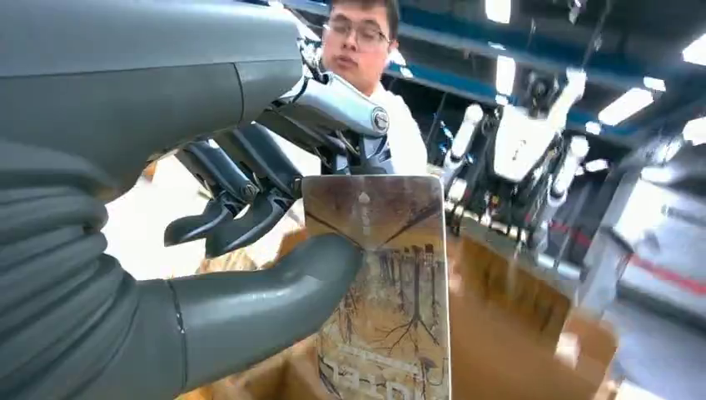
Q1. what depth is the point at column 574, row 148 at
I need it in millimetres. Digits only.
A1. 1732

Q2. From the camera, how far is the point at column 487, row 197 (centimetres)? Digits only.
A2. 196

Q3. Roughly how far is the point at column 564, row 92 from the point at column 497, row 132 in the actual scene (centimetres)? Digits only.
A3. 36

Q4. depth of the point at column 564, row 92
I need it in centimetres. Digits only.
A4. 173

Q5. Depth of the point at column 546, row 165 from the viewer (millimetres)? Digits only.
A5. 1821

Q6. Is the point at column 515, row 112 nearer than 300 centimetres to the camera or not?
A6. yes

